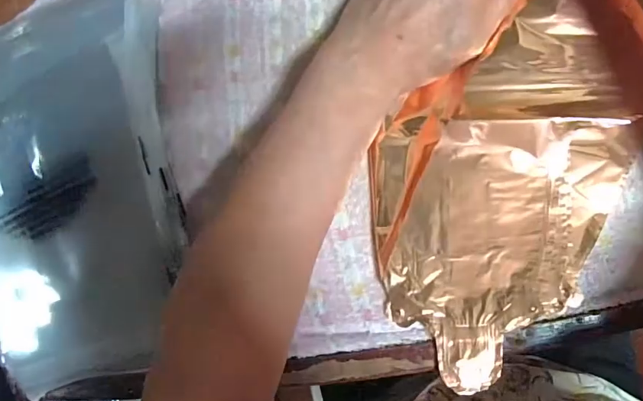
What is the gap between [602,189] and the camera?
0.28 meters

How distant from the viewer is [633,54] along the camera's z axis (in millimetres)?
281

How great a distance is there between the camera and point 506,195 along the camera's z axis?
28.9 cm

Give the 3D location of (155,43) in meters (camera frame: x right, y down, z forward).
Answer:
(-0.125, -0.111, 0.312)

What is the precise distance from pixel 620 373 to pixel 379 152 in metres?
0.36

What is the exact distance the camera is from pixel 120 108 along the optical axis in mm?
313

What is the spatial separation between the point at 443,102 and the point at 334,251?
0.383ft

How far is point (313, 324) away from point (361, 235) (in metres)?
0.07

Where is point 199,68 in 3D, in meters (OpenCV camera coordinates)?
(-0.089, -0.090, 0.314)

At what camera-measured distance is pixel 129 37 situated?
1.037 ft

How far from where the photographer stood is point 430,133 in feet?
0.94

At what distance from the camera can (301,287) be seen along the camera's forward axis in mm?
266

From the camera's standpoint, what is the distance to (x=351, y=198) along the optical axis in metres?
0.30

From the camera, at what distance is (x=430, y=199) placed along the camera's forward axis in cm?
29.5

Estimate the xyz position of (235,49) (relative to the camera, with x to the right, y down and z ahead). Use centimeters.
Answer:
(-6.5, -10.3, 31.4)
